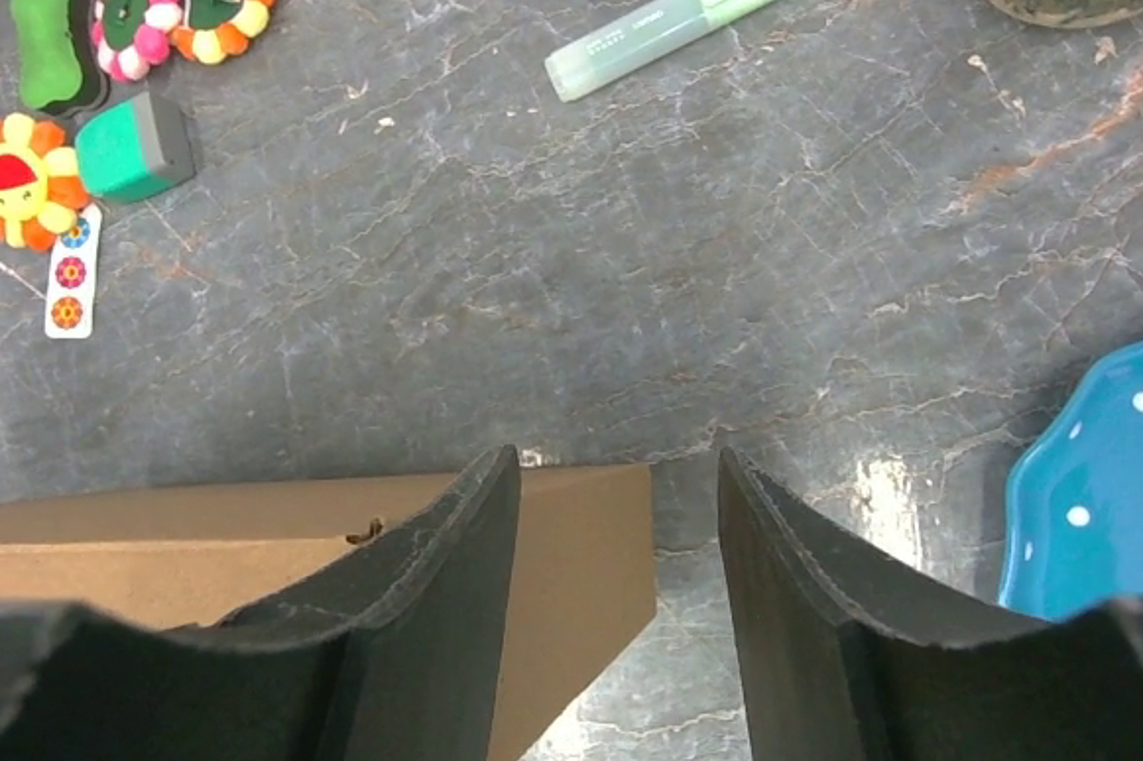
Input: Is the teal block at 132,148 more than 8.3 cm in width? (yes/no)
Output: No
Input: To sit in the horizontal centre of the image, should the flower toy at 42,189 move right or left?
Output: Right
Input: Toward the flower toy at 42,189, how far does the teal block at 132,148 need to go in each camera direction: left/right, up/down, forward/back?
Output: 5.8 cm left; 1.7 cm down; 1.7 cm forward
